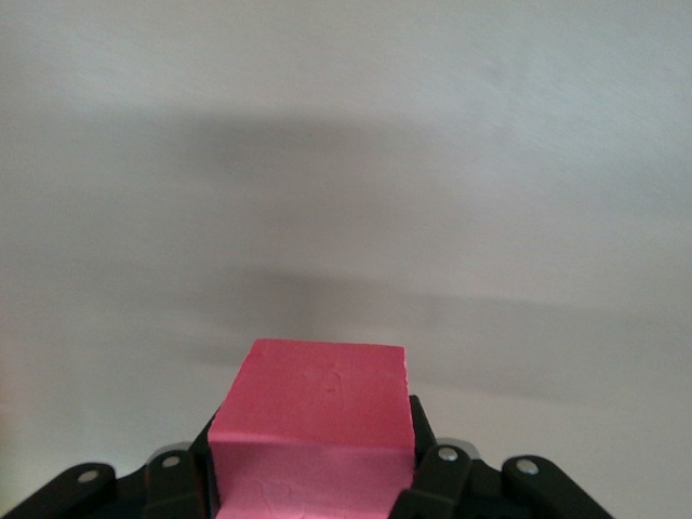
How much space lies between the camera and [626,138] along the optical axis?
0.719 ft

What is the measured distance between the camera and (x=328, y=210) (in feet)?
0.809

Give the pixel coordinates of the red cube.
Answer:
(314, 427)

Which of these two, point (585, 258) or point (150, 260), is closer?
point (585, 258)

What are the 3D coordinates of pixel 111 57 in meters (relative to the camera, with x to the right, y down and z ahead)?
(-0.132, -0.114, 0.231)

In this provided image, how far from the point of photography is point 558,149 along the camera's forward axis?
0.224 m

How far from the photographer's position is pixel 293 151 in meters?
0.238

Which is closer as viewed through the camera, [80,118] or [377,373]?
[377,373]

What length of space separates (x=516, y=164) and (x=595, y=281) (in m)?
0.086

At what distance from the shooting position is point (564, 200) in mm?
232

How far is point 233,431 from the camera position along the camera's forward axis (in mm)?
113

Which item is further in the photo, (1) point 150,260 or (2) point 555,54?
(1) point 150,260

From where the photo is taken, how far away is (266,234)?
0.836 ft

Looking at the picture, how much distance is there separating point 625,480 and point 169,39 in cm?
40.2

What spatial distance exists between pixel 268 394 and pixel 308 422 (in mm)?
18

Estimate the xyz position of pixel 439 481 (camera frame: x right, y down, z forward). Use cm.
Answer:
(2.2, 5.3, 10.0)

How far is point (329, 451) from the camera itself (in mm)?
110

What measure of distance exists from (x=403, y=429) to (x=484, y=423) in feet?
0.635
